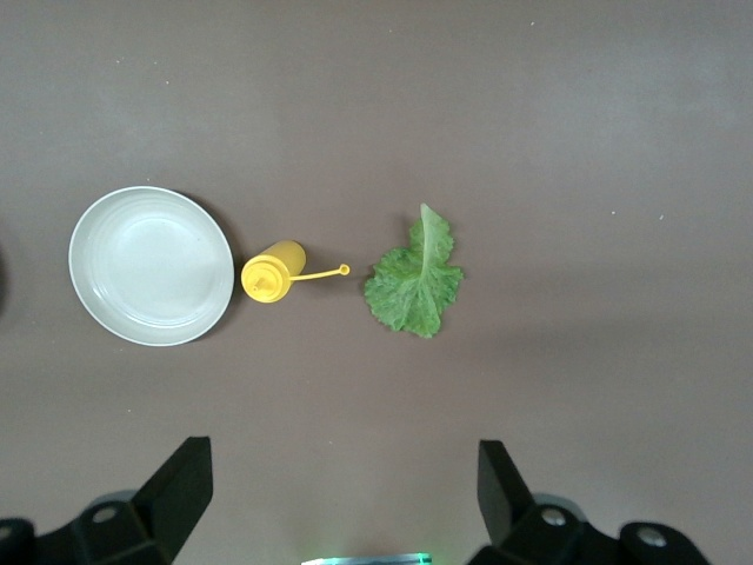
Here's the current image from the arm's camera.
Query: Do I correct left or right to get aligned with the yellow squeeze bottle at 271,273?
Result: left
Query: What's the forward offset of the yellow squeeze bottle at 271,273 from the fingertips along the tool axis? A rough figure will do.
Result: about 27 cm
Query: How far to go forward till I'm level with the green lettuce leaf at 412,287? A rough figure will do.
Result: about 41 cm
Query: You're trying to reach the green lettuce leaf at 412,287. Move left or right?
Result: right
